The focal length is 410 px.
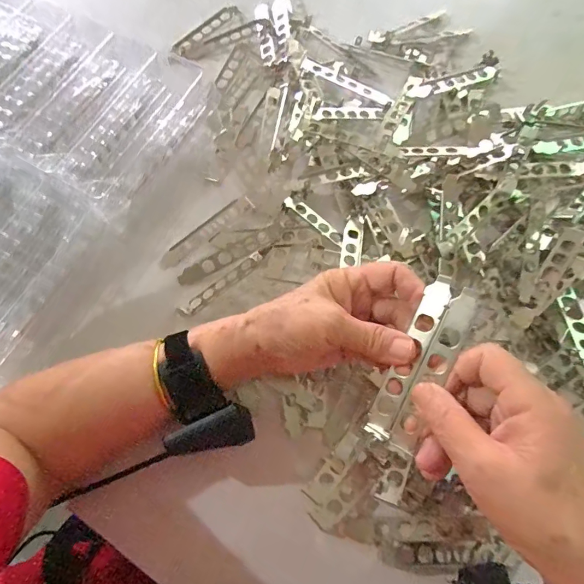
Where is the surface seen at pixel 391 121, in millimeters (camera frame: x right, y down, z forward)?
(112, -197, 499)

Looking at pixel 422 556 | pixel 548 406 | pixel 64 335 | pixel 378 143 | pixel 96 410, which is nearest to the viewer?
pixel 548 406

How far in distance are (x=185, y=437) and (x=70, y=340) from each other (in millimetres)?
169

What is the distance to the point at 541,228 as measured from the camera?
0.439 m

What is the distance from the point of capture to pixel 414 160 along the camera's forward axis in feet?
1.586

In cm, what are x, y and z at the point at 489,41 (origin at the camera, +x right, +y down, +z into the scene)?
(25.1, -32.5, 58.1)

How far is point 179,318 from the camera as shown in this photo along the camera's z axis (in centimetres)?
40.4

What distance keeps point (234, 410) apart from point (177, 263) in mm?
181

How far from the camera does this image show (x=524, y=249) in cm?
43.1

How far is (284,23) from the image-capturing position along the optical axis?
563 mm

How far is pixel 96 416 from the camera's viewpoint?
29.3 cm

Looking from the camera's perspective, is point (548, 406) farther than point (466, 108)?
No

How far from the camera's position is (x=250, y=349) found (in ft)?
1.015

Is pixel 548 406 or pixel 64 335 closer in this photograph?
pixel 548 406

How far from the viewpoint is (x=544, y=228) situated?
0.450 metres

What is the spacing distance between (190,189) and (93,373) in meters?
0.240

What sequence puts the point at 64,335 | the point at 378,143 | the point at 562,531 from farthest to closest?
1. the point at 378,143
2. the point at 64,335
3. the point at 562,531

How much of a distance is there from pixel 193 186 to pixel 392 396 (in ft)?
1.017

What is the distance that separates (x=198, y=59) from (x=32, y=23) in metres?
0.197

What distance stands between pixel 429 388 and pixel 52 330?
1.109 ft

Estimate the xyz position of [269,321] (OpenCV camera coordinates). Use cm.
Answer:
(-1.9, 2.3, 30.8)

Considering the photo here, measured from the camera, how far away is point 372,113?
1.682 ft

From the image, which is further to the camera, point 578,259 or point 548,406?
point 578,259
